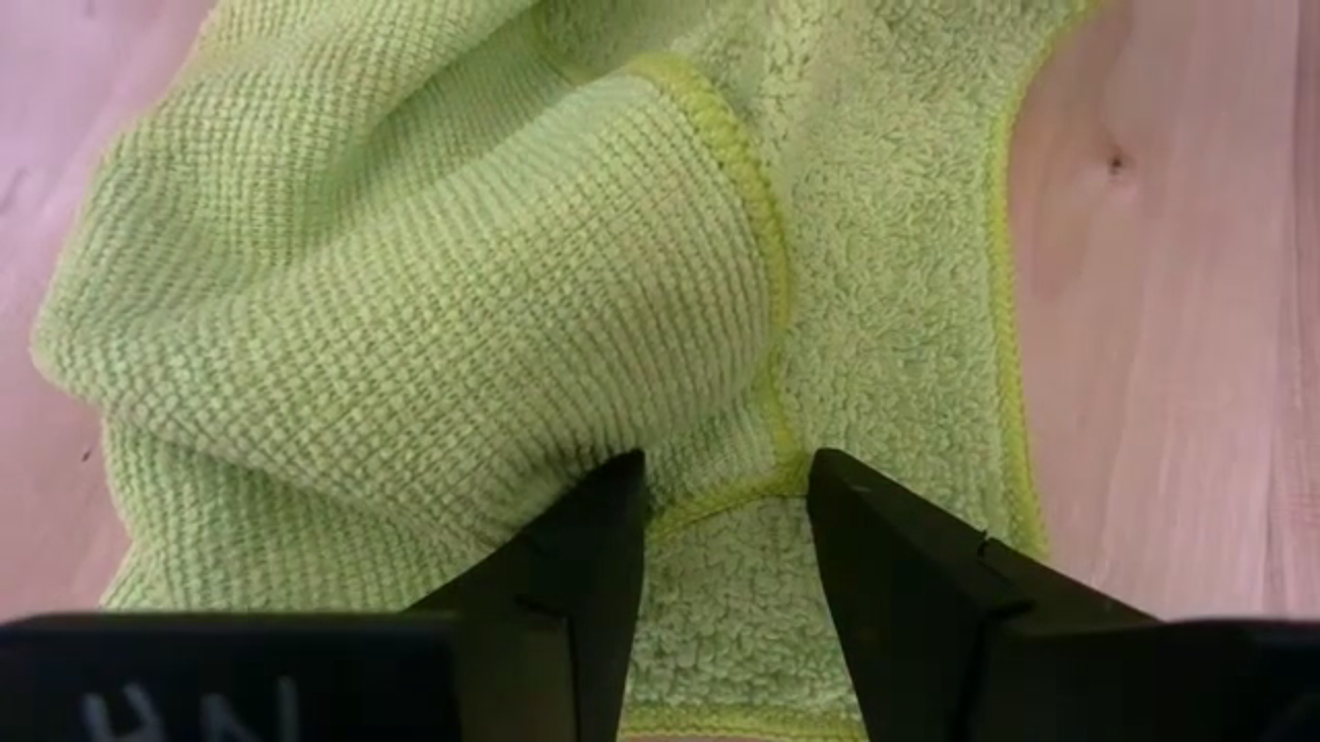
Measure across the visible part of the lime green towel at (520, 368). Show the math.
Physical size ≈ 14.2 cm
Edges: (42, 368), (1015, 368)
Size in the image = 1015 - 42 = 973 px
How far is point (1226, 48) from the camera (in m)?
0.130
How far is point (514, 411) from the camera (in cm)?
8.8
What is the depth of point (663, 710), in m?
0.103
